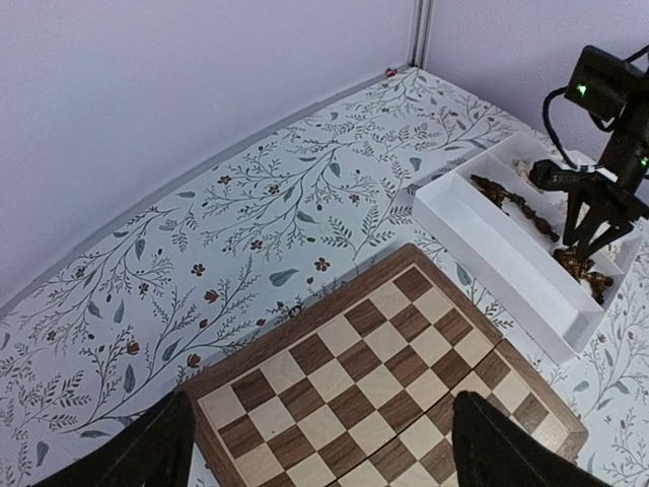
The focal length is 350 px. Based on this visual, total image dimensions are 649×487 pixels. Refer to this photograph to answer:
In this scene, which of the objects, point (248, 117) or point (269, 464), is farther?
point (248, 117)

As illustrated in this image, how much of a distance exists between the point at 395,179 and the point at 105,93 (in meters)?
0.39

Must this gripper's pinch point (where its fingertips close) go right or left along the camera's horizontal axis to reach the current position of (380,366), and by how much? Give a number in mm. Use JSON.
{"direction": "right", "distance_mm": 52}

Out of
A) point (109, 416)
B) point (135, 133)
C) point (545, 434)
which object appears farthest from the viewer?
point (135, 133)

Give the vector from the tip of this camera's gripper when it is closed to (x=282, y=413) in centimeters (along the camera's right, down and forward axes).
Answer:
(-3.3, 9.5, 17.1)

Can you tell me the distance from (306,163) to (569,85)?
13.92 inches

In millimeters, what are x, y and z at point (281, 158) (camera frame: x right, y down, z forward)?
(-58, -115, 489)

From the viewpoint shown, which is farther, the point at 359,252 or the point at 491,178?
the point at 491,178

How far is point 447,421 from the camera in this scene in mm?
254

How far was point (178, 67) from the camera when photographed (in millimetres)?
387

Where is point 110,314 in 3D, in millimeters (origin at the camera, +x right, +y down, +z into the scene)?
(-245, 87, 344)

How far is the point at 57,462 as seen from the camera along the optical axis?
0.774 ft

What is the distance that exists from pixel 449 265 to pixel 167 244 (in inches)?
13.37

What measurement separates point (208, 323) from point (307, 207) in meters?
0.19

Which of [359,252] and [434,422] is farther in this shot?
[359,252]

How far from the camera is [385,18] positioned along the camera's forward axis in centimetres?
58.3

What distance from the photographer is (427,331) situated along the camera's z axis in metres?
0.30

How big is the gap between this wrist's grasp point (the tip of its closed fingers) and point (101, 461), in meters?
0.06

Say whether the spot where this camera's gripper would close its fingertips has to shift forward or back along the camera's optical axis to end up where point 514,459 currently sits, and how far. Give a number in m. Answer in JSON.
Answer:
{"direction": "back", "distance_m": 0.037}

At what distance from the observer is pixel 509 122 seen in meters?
0.55

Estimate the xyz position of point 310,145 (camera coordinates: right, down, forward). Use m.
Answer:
(-0.016, -0.139, 0.505)

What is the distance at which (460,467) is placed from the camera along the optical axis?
0.08 metres

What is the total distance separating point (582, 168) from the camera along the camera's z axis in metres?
0.28

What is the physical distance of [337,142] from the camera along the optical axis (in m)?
0.51

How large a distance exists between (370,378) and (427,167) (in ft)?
1.03

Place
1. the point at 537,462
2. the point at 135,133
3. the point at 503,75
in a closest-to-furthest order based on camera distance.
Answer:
the point at 537,462
the point at 135,133
the point at 503,75

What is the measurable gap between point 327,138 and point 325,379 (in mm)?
360
